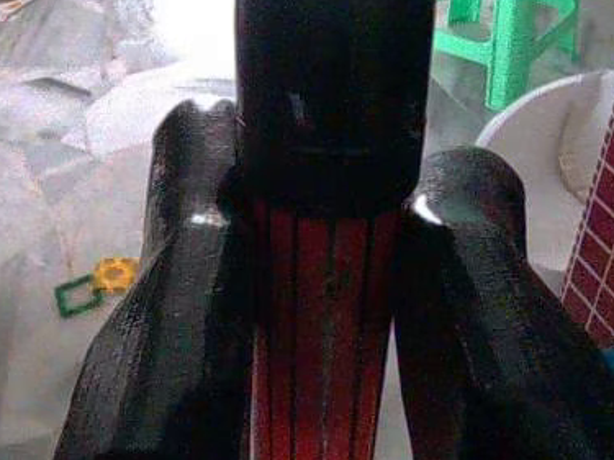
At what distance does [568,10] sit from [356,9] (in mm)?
1489

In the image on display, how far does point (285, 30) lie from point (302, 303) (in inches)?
1.43

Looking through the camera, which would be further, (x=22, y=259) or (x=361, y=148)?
(x=22, y=259)

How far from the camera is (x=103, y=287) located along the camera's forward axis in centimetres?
110.9

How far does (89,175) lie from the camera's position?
1.312 m

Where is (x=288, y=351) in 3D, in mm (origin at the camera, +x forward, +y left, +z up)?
(93, 3, -16)

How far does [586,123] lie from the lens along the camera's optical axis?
1.093 metres

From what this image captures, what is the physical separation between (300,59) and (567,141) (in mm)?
1154

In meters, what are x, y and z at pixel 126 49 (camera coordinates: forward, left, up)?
(1.652, 0.462, 0.461)

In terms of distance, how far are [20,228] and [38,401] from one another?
0.380 meters

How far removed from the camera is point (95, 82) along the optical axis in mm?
1554

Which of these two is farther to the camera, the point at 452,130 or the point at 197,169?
the point at 452,130

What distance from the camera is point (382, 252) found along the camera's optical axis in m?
0.083

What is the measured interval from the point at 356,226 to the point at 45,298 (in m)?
1.119

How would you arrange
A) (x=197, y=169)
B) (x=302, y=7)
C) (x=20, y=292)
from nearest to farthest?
1. (x=302, y=7)
2. (x=197, y=169)
3. (x=20, y=292)

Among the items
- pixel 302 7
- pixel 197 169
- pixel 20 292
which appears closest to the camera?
pixel 302 7

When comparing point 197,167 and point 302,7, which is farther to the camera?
point 197,167

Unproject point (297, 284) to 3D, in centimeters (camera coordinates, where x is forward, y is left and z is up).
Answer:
(8.5, 0.1, -0.7)

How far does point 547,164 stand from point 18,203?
97.8 centimetres

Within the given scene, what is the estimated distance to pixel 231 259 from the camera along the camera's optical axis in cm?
7.5

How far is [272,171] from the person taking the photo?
0.248 ft

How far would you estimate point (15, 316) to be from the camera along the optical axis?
1077mm

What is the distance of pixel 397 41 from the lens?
67 mm
